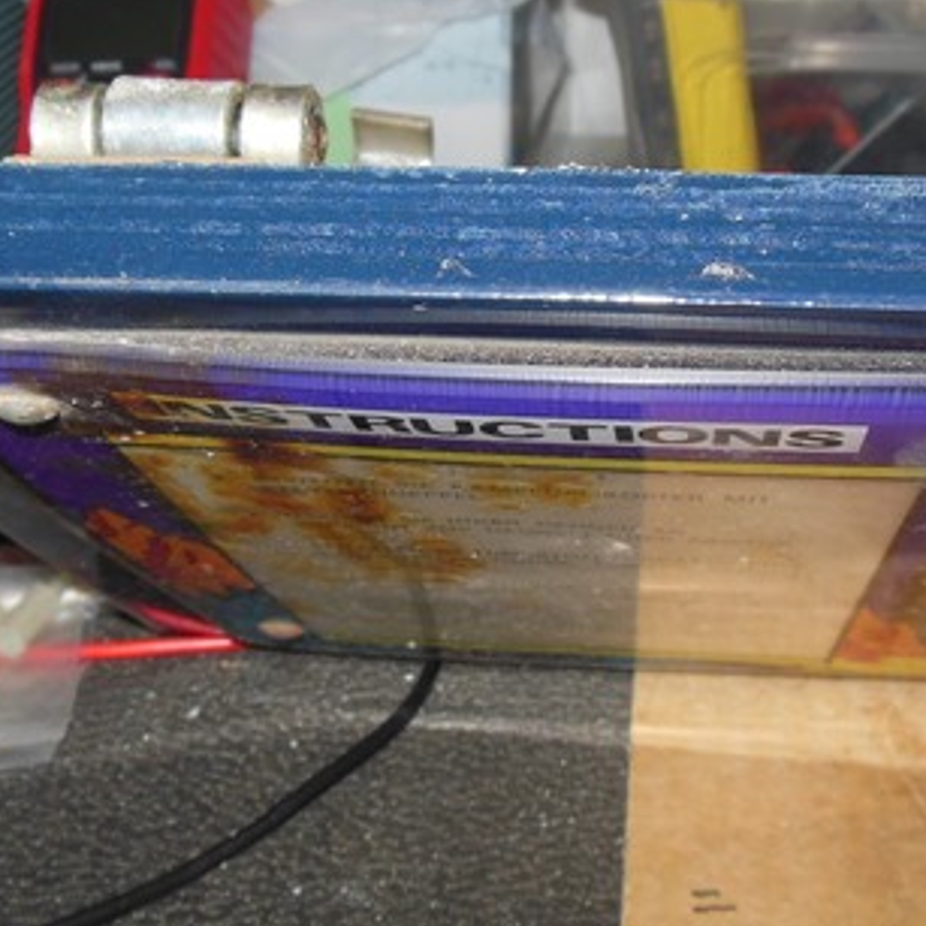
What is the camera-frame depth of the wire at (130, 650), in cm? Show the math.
Edge pixels: (19, 657), (237, 642)
True size across the view ≈ 6.9 cm
Apparent size = sqrt((237 - 19)^2 + (657 - 642)^2) = 219 px
Focal length ≈ 970 px
Distance = focal length * true size / apparent size = 970 * 6.9 / 219 = 30.6 cm
